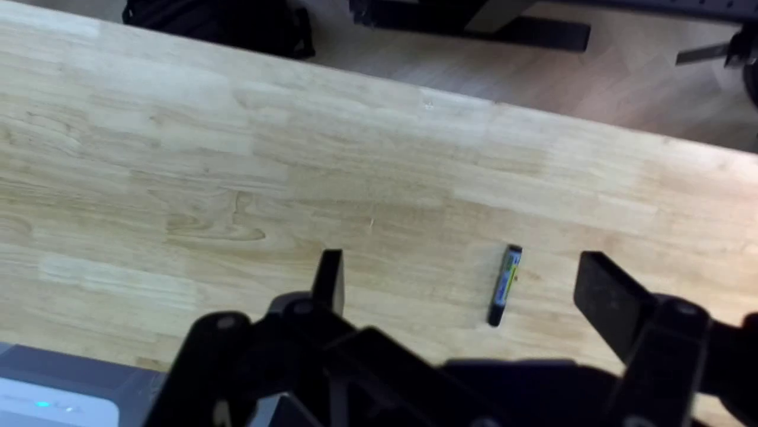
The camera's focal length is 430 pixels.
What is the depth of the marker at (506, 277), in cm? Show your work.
Real size ≈ 12.7 cm
Edges: (493, 326), (515, 245)
Size in the image = √((515 - 493)² + (326 - 245)²) = 84 px
Depth = focal length × real size / size in the image = 430 × 12.7 / 84 = 65.0 cm
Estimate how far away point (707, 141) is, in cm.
129.9
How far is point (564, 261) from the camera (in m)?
0.624
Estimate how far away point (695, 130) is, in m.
1.293
